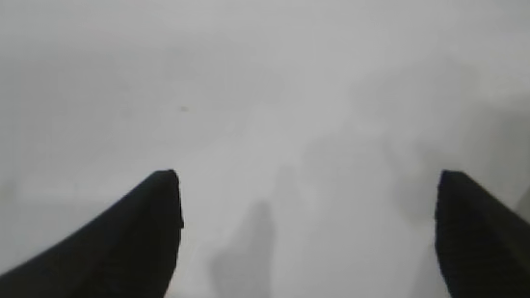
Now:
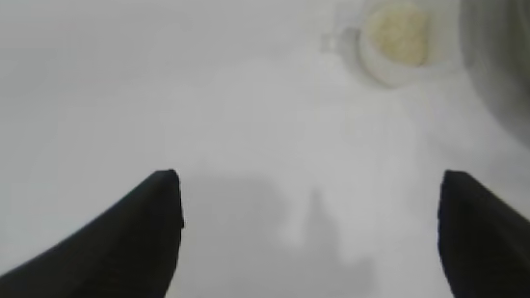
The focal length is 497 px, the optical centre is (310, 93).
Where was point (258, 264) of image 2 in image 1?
out of view
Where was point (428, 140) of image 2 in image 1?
out of view
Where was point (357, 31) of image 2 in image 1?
out of view
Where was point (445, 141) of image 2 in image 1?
out of view
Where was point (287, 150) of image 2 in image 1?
out of view
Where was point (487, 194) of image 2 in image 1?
on the gripper
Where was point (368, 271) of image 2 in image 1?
out of view
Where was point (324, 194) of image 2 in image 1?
out of view
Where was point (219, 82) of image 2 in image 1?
out of view
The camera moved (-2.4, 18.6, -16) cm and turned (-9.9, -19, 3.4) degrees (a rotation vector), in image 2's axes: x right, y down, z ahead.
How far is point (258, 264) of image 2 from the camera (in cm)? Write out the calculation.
In image 1: out of view, so can't triangulate
Depth by eye ≈ 35.6 cm
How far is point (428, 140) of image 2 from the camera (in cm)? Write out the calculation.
In image 1: out of view, so can't triangulate
Depth by eye ≈ 37.9 cm
